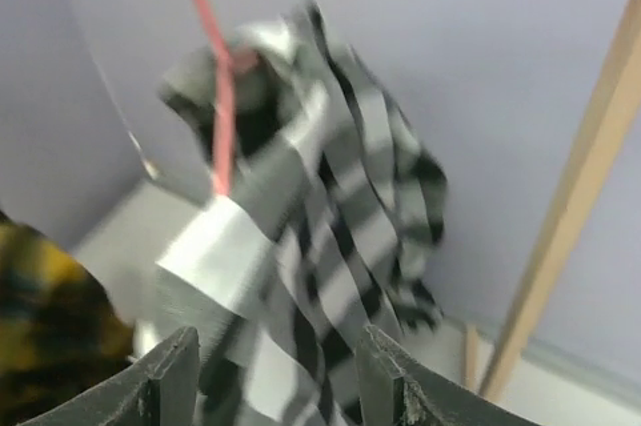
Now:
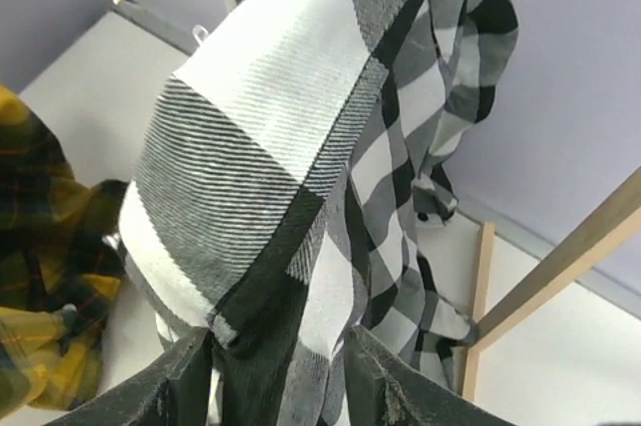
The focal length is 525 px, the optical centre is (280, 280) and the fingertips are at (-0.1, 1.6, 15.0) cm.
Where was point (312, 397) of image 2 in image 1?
out of view
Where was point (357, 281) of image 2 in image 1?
[301, 371]
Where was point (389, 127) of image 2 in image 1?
[349, 260]
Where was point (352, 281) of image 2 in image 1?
[294, 371]
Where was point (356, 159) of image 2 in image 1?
[315, 287]
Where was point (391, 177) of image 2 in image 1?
[359, 297]
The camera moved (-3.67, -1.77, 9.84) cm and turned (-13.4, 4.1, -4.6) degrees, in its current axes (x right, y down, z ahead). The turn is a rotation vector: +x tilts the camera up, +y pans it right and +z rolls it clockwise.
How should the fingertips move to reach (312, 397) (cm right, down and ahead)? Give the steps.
Same point in image 1: out of view, so can't triangulate
Depth by eye ≈ 15.6 cm
Right of the camera = (x - centre x) * depth / focal length = (312 - 280) * 15.6 / 525 = 1.0 cm
Down from the camera = (y - centre y) * depth / focal length = (397 - 280) * 15.6 / 525 = 3.5 cm
Offset = (right, down, depth) - fingertips = (1.0, 3.5, 15.6) - (-0.1, 1.6, 15.0) = (1.1, 1.9, 0.6) cm
Between the fingers? maybe
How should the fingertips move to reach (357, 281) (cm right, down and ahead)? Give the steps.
Same point in image 1: (301, 371)
Lens distortion: small
Corrected for the turn = (301, 371) rotated by (13.4, -4.1, 4.6) degrees = (261, 247)
Parallax in x = 261 - 357 = -96 px
Pixels from centre = 261 - 280 = -19 px
Depth = (focal length * move right - pixels from centre * move ahead) / parallax = (525 * (-3.67) - (-19) * 9.84) / (-96) = (-1926.75 - (-186.96)) / (-96) = -1739.79 / (-96) = 18.1 cm
Right of the camera = (x - centre x) * depth / focal length = (357 - 280) * 18.1 / 525 = 2.7 cm
Down from the camera = (y - centre y) * depth / focal length = (281 - 280) * 18.1 / 525 = 0.0 cm
Offset = (right, down, depth) - fingertips = (2.7, 0.0, 18.1) - (-0.1, 1.6, 15.0) = (2.8, -1.6, 3.1) cm
Between the fingers? no
